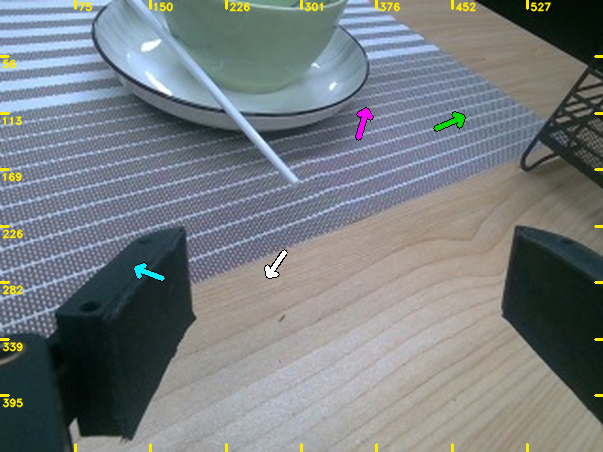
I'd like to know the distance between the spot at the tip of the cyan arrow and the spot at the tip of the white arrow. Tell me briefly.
About 11.5 centimetres apart.
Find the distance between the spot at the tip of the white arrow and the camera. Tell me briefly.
Roughly 18.9 centimetres from the viewpoint.
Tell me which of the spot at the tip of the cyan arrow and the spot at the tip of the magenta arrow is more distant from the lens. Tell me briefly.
The spot at the tip of the magenta arrow.
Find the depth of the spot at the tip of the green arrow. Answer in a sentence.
The depth is 32.0 centimetres.
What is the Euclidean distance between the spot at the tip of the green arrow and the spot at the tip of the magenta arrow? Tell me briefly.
roughly 8.1 centimetres
